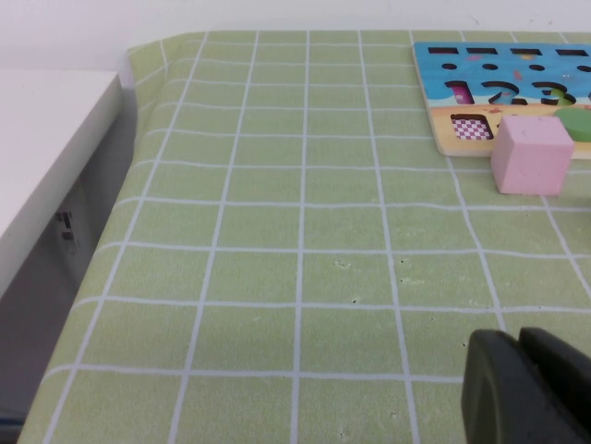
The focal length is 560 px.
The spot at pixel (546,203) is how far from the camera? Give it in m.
0.353 m
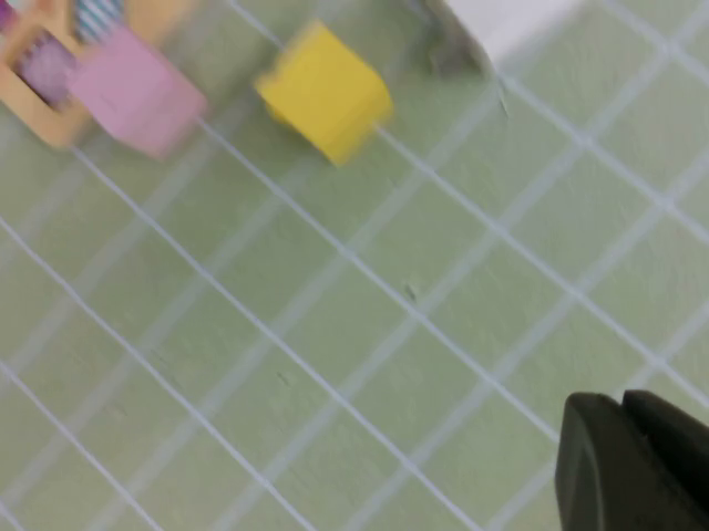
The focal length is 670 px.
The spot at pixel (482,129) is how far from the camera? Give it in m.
0.292 m
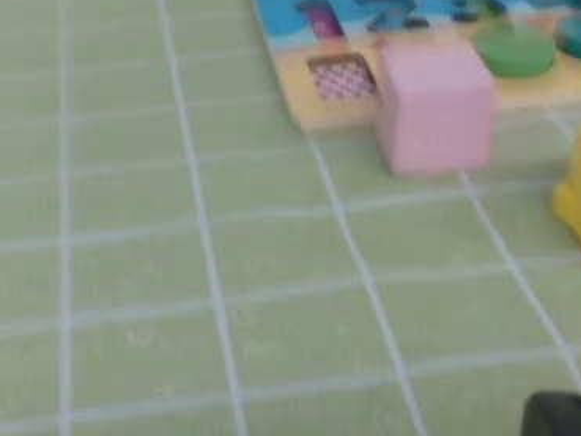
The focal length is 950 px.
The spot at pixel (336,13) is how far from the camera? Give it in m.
0.484 m
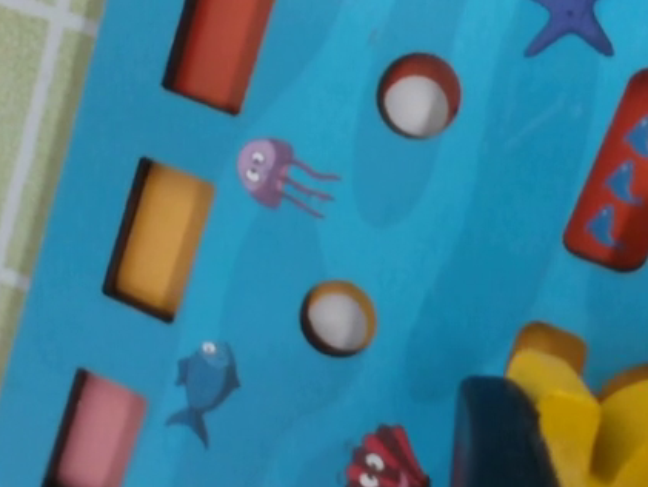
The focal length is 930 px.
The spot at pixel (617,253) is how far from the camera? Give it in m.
0.138 m
